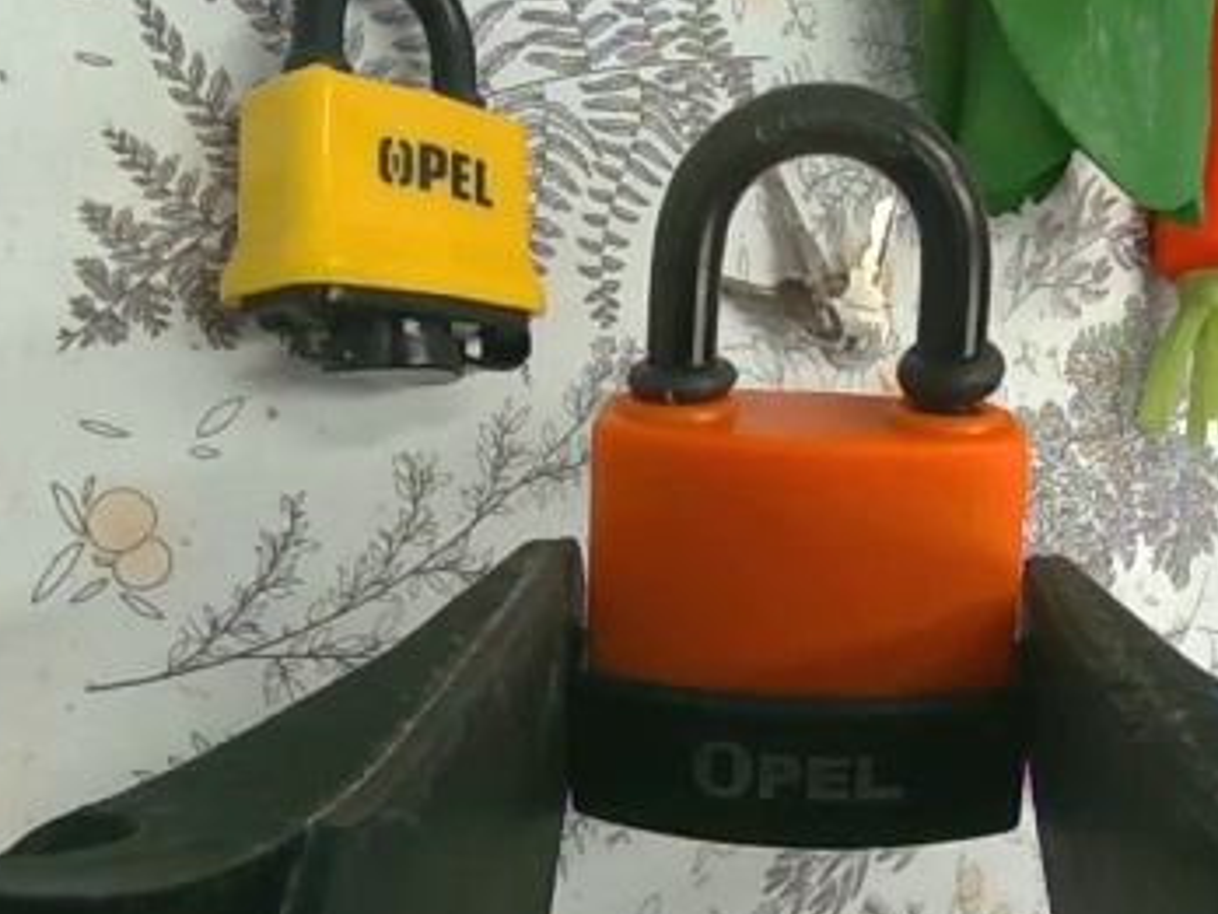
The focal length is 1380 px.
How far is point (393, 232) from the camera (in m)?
0.207
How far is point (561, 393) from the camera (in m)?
0.267
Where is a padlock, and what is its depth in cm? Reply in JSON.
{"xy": [386, 257], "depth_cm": 20.6}
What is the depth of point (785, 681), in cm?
13.0
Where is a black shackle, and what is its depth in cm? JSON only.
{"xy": [953, 369], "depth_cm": 12.8}
